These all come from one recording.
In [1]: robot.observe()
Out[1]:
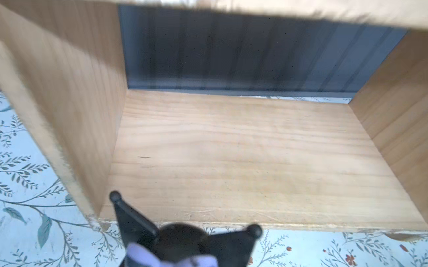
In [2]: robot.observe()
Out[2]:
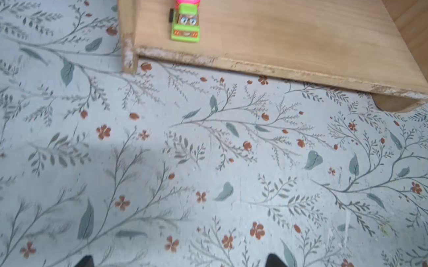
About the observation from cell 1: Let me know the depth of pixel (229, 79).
Approximately 19.9 inches.
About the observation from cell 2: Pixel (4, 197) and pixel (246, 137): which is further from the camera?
My answer is pixel (246, 137).
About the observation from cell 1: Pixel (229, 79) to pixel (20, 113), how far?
roughly 17.1 inches
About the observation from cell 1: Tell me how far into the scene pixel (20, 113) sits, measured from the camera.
Roughly 4.2 inches.
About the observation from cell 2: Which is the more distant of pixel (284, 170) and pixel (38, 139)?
Pixel (284, 170), I'd say.
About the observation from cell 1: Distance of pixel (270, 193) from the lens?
About 10.9 inches.
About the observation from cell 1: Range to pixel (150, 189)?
I'd estimate 9.7 inches.
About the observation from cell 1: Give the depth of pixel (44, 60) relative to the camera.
Looks like 4.3 inches.
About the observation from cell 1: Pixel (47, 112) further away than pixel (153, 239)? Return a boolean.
true
